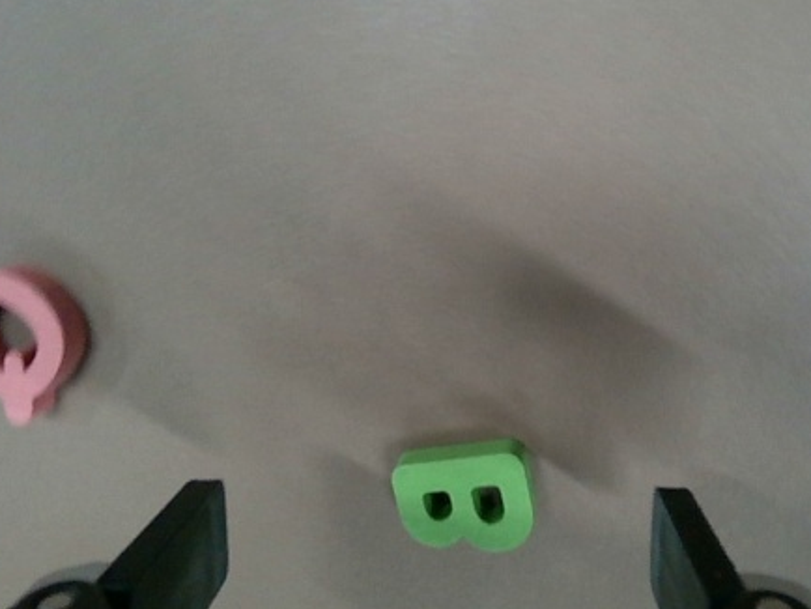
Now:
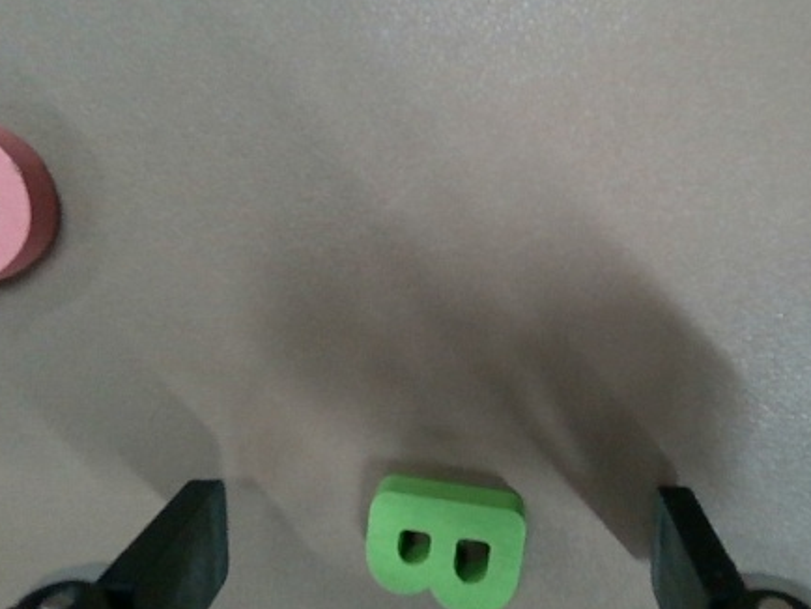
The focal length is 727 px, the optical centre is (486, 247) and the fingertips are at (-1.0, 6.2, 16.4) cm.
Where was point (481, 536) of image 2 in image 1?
[490, 482]
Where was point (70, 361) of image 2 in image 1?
[132, 429]
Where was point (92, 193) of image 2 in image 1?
[104, 296]
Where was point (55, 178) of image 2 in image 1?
[72, 292]
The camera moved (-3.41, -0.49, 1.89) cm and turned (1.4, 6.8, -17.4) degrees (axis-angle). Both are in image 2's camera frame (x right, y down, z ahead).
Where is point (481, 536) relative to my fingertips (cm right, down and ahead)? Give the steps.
In image 1: (490, 482)
Lens distortion: small
Corrected for the turn = (490, 482) rotated by (-1.4, -6.8, 17.4) degrees = (329, 482)
Shift in x = 329 − 481 = -152 px
Pixels from centre = 329 − 486 = -157 px
Depth = (focal length × move right − pixels from centre × move ahead) ÷ shift = (727 × (-3.41) − (-157) × 1.89) ÷ (-152) = (-2479.07 − (-296.73)) ÷ (-152) = -2182.34 ÷ (-152) = 14.4 cm
Right of the camera = (x − centre x) × depth ÷ focal length = (481 − 486) × 14.4 ÷ 727 = -0.1 cm
Down from the camera = (y − centre y) × depth ÷ focal length = (536 − 247) × 14.4 ÷ 727 = 5.7 cm
Offset = (right, down, depth) − fingertips = (-0.1, 5.7, 14.4) − (-1.0, 6.2, 16.4) = (0.9, -0.5, -2.0) cm
Would the fingertips close on that exact spot? yes
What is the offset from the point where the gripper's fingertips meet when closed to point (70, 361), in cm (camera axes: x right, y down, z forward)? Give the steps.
In image 1: (132, 429)
Lens distortion: small
Corrected for the turn = (132, 429) rotated by (-1.4, -6.8, 17.4) degrees = (-28, 325)
Shift in x = -28 − 70 = -98 px
Pixels from centre = -28 − 486 = -514 px
Depth = (focal length × move right − pixels from centre × move ahead) ÷ shift = (727 × (-3.41) − (-514) × 1.89) ÷ (-98) = (-2479.07 − (-971.46)) ÷ (-98) = -1507.61 ÷ (-98) = 15.4 cm
Right of the camera = (x − centre x) × depth ÷ focal length = (70 − 486) × 15.4 ÷ 727 = -8.8 cm
Down from the camera = (y − centre y) × depth ÷ focal length = (361 − 247) × 15.4 ÷ 727 = 2.4 cm
Offset = (right, down, depth) − fingertips = (-8.8, 2.4, 15.4) − (-1.0, 6.2, 16.4) = (-7.8, -3.8, -1.0) cm
Would the fingertips close on that exact spot? no
